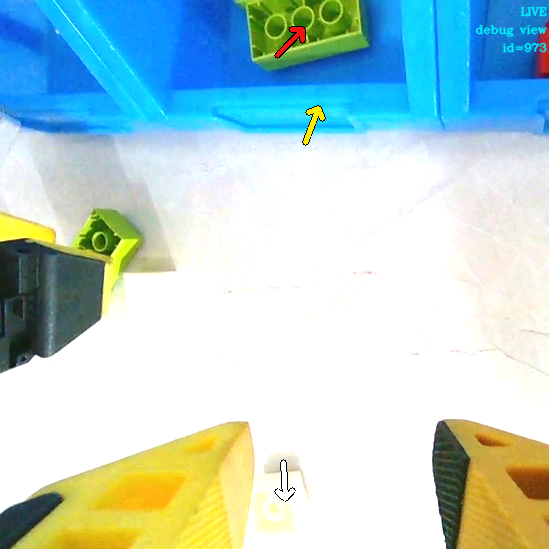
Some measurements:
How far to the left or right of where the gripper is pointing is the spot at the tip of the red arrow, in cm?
Left: 2.1 cm.
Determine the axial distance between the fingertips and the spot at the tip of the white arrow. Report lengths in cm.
11.5 cm.
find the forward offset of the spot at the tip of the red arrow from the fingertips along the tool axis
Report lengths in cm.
21.0 cm.
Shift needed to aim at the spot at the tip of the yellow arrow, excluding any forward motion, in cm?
Left: 1.1 cm and up: 5.0 cm.
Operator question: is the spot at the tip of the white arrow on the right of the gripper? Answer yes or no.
No.
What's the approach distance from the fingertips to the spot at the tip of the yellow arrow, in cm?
15.5 cm.
